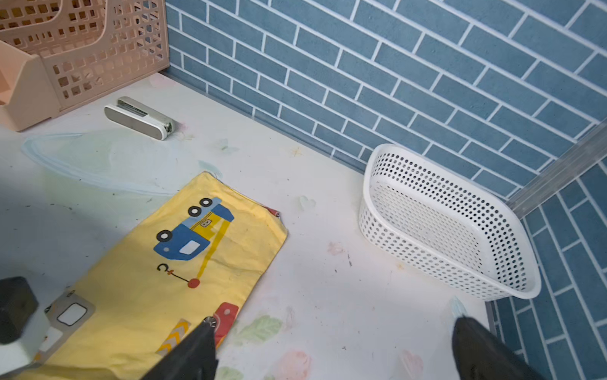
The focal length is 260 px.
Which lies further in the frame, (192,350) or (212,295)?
(212,295)

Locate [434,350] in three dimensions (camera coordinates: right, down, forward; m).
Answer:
(0.210, 0.238, 0.398)

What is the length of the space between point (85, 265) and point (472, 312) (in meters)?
0.610

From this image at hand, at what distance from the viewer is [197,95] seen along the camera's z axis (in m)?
0.633

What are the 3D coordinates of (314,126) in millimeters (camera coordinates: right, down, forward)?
(31, -144, 625)

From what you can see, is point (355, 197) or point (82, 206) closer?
point (82, 206)

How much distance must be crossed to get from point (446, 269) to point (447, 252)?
11.6 cm

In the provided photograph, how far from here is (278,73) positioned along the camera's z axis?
1.894ft

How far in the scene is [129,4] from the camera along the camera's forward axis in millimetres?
500

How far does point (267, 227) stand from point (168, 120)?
10.54 inches

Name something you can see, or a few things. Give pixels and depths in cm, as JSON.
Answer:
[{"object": "pillowcase", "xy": [197, 263], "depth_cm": 38.3}, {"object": "white perforated basket", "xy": [447, 231], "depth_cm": 56.0}, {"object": "stapler", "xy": [140, 118], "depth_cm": 49.3}]

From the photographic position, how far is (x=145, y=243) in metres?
0.381

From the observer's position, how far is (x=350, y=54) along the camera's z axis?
19.37 inches

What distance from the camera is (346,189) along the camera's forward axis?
0.562 meters

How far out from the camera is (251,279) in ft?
1.275

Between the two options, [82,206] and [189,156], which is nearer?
[82,206]

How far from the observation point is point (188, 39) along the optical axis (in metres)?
0.614

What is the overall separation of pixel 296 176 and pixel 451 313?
1.248ft
